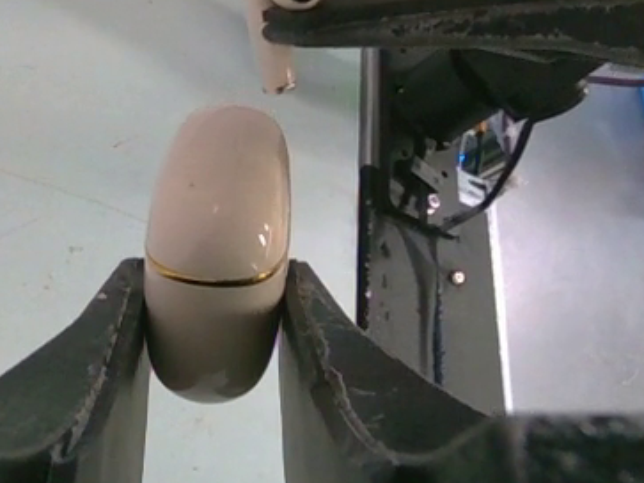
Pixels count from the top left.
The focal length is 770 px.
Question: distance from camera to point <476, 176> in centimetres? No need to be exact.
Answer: 62 centimeters.

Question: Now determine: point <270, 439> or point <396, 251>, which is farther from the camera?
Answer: Point <396, 251>.

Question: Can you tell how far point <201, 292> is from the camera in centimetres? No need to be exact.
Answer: 11 centimeters.

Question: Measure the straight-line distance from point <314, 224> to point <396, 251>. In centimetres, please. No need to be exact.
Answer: 7 centimeters.

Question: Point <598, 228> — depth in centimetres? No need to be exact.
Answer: 71 centimeters.

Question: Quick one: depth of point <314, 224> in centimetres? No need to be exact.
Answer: 49 centimeters.

